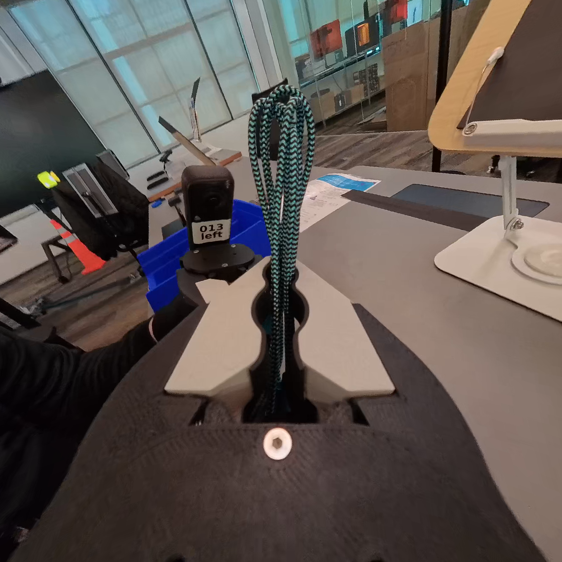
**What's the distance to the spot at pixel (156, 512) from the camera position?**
Roughly 4 cm

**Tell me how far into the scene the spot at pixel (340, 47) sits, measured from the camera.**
Roughly 432 cm

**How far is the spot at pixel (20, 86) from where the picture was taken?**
Roughly 239 cm

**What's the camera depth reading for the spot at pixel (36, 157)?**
Roughly 266 cm

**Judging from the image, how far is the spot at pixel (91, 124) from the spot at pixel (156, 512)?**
Roughly 539 cm

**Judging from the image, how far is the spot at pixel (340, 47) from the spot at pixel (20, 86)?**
Roughly 480 cm

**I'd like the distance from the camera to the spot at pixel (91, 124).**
Roughly 375 cm

